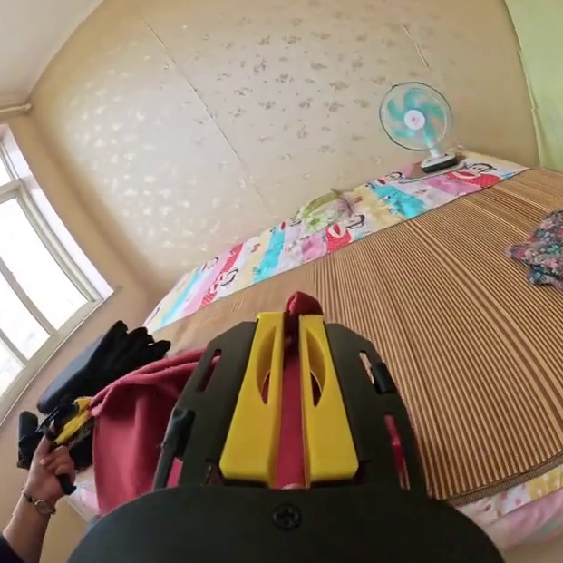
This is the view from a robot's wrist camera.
| the point at (336, 98) observed depth | 4.3 feet. |
| the point at (455, 283)–the point at (245, 300) distance | 2.3 feet. |
| depth at the point at (321, 184) | 5.1 feet. |
